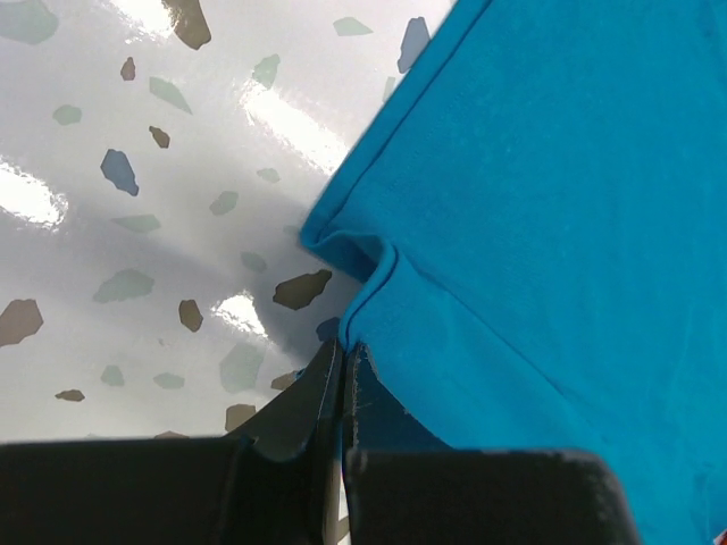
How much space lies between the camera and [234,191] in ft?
0.54

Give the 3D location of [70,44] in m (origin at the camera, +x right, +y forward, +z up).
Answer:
(-0.090, 0.131, 0.070)

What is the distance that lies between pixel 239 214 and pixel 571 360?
226 mm

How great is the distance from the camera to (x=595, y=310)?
0.28 meters

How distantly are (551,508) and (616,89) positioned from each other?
252 mm

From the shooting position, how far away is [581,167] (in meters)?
0.23

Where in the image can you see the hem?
(375, 285)

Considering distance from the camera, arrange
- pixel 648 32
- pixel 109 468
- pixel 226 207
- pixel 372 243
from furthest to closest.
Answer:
pixel 648 32 > pixel 372 243 > pixel 226 207 > pixel 109 468

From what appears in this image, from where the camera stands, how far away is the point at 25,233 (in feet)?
0.46

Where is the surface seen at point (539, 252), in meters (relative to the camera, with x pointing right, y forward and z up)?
(0.091, 0.239, 0.013)

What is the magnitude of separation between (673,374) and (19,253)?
1.344 ft

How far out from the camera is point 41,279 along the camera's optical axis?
0.483 feet

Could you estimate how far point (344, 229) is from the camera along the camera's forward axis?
185 millimetres

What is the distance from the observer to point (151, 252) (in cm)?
15.9

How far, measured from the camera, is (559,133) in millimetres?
219

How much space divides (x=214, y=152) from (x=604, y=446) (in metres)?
0.35

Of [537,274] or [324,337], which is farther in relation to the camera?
[537,274]

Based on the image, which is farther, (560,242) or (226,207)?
(560,242)
